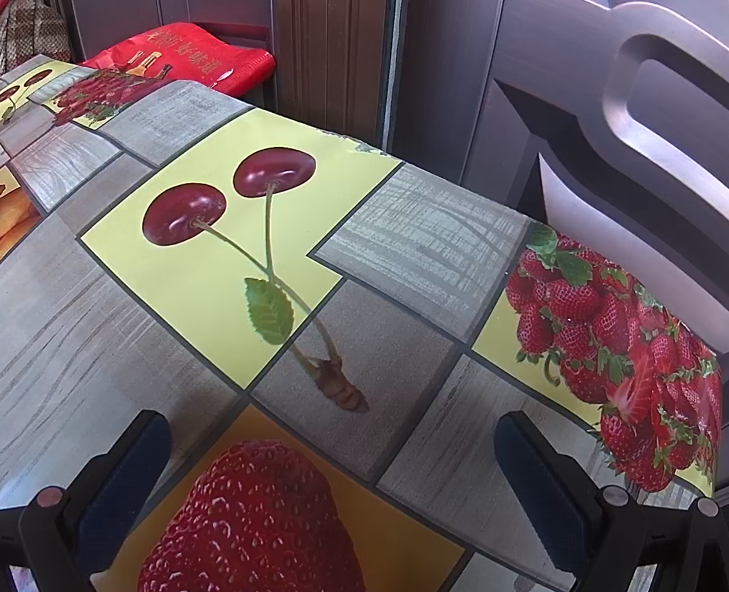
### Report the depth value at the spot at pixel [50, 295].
The camera is 12.7 cm from the spot at pixel [50, 295].

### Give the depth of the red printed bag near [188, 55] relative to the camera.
48.7 cm or so.

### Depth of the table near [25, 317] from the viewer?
It's roughly 12.0 cm from the lens.

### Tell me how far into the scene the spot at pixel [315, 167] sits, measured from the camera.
17.4 cm.

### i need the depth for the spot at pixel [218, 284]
It's 13.5 cm away.

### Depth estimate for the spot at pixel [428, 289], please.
Maybe 13.8 cm.

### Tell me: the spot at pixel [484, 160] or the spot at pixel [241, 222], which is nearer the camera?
The spot at pixel [241, 222], I think.

